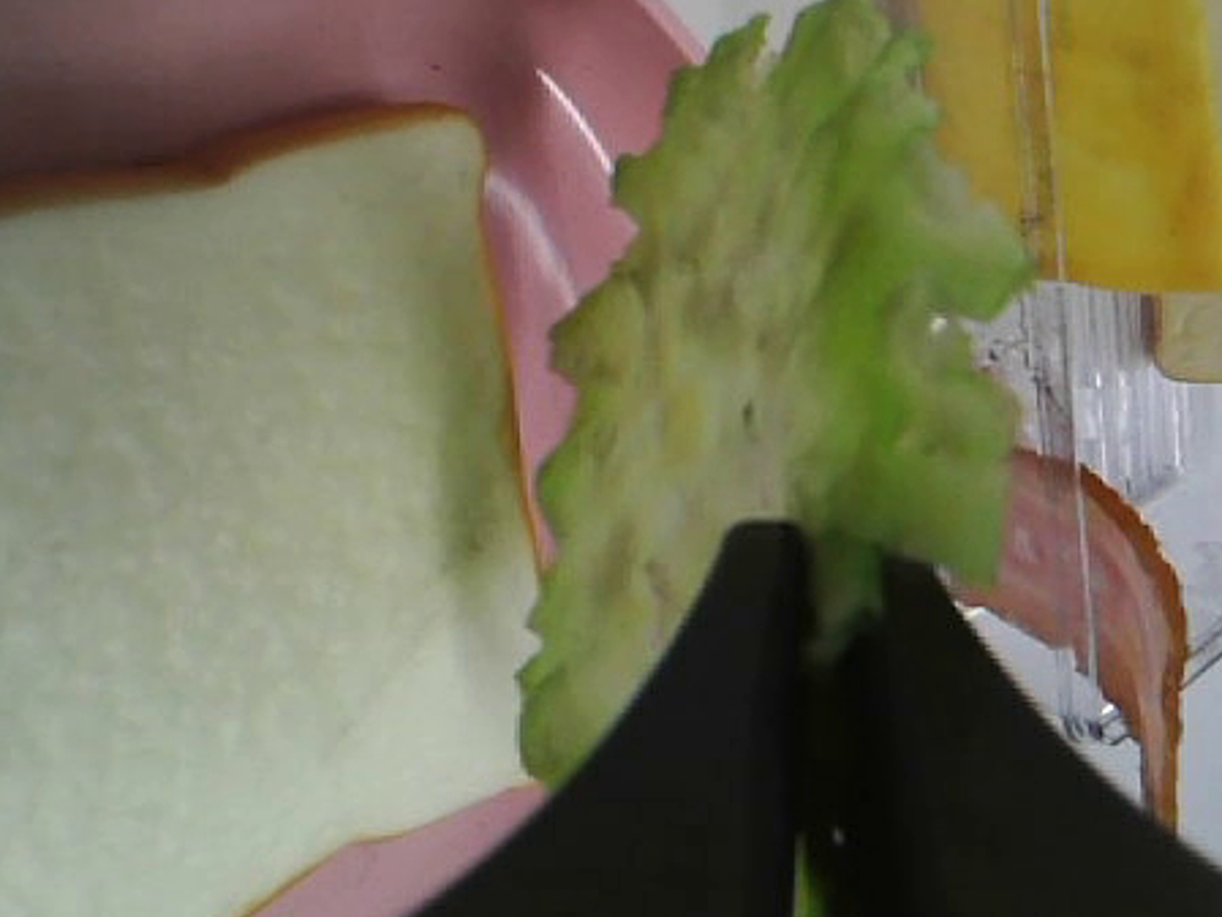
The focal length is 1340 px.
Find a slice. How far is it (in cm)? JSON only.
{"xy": [238, 556], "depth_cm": 17.2}
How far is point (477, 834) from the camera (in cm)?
22.7
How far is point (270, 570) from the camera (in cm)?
17.5
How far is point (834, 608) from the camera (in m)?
0.102
